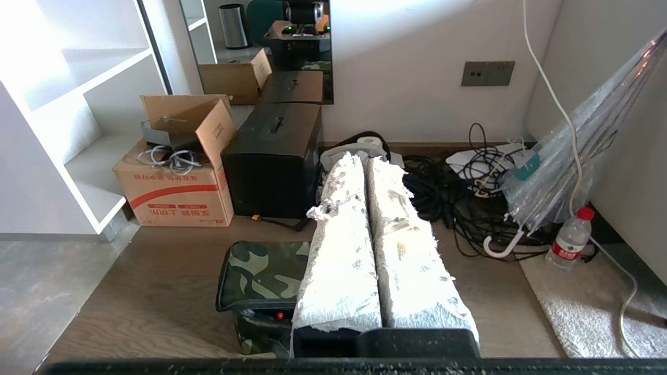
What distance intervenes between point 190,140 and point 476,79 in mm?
1027

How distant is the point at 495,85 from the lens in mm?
1256

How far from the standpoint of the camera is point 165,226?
1138 mm

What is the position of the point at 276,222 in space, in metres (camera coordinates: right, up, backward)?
(-0.196, -0.112, -1.142)

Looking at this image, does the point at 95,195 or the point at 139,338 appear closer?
the point at 139,338

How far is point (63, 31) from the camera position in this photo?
3.861 feet

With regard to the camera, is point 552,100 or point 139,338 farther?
point 552,100

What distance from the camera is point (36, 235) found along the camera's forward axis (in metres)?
1.110

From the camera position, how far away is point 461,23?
3.709 ft

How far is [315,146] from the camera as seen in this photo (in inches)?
45.46

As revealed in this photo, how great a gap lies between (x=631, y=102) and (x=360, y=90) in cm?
80.0

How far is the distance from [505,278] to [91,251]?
4.108 feet

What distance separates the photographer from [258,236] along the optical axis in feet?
3.594

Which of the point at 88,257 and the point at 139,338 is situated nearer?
the point at 139,338

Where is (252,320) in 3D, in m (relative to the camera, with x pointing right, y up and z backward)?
(-0.168, -0.268, -0.686)

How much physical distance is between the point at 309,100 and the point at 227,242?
0.613 m

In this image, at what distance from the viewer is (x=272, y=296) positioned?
0.703 metres

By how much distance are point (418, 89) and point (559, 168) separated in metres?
0.600

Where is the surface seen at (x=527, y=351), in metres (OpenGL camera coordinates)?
(0.441, -0.371, -0.764)

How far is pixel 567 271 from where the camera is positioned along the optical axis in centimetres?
94.1

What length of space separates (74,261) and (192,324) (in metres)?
0.494
